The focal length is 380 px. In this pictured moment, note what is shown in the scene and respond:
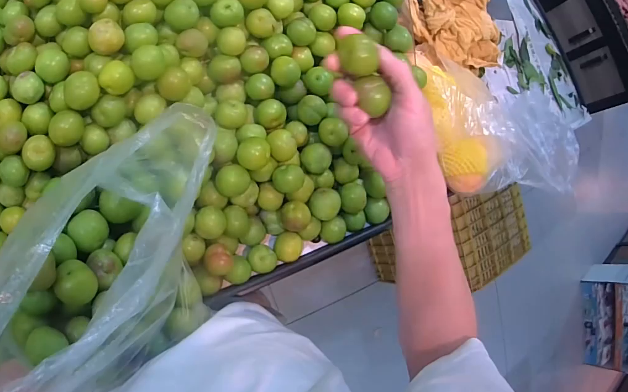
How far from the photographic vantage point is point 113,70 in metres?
0.328

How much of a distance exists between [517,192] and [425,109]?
44.45 inches

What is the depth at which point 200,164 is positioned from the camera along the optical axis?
0.267 meters

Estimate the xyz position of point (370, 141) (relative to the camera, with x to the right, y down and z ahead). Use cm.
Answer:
(5.5, -5.2, 36.2)

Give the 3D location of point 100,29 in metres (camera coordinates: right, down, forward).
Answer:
(-0.206, -0.179, 0.318)

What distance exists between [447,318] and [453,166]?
256mm

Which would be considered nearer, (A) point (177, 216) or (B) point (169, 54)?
(A) point (177, 216)

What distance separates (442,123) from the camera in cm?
55.1

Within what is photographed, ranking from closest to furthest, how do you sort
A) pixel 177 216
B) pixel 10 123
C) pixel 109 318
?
pixel 109 318, pixel 177 216, pixel 10 123

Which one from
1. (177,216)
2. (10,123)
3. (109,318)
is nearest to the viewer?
(109,318)

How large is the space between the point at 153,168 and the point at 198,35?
16.2 cm

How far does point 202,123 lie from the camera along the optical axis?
286 mm

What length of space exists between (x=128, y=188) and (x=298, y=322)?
1232 mm

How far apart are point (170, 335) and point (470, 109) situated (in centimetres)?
44.0

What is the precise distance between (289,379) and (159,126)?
240 millimetres

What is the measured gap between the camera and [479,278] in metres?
1.093

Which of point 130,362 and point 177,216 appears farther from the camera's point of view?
point 130,362

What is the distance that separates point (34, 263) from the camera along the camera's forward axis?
0.171m

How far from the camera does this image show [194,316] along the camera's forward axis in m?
0.371

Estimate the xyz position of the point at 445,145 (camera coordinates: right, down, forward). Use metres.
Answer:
(0.203, -0.078, 0.552)

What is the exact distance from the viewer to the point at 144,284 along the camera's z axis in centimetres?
22.0

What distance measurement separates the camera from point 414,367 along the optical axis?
0.382 metres
